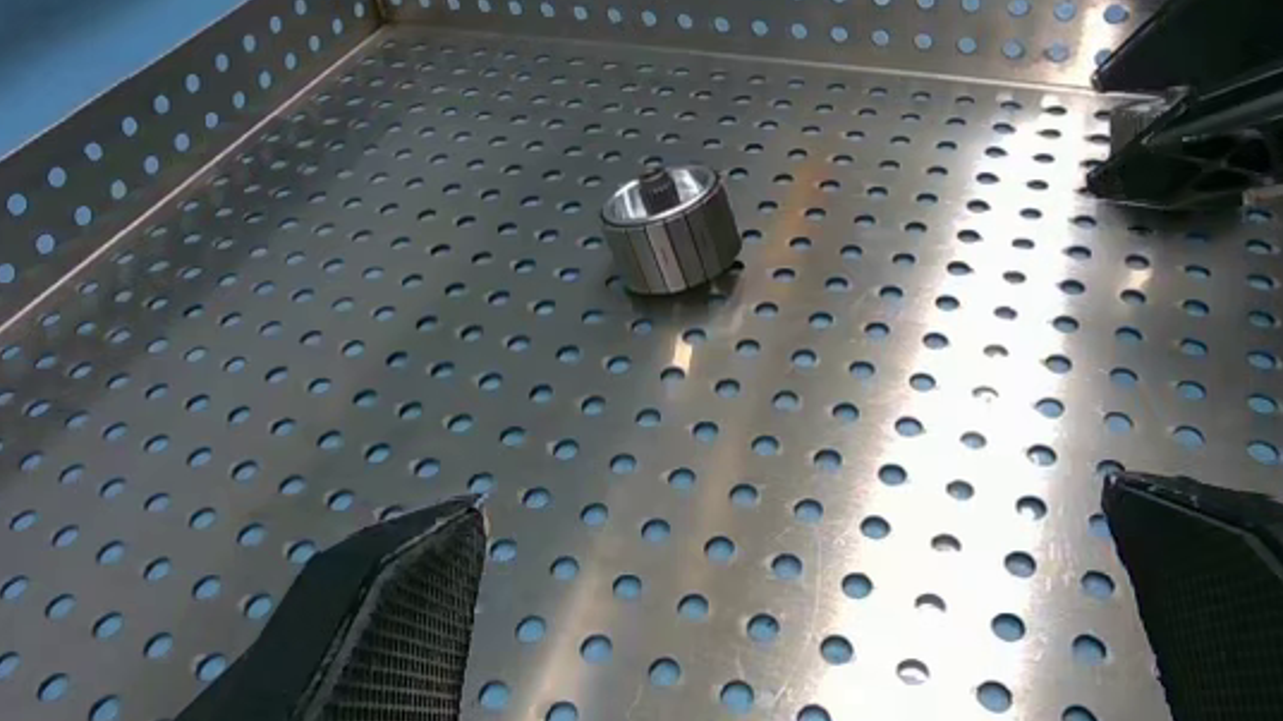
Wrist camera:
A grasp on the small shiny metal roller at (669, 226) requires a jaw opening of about 33 mm.
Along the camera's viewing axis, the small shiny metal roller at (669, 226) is 240 mm out.
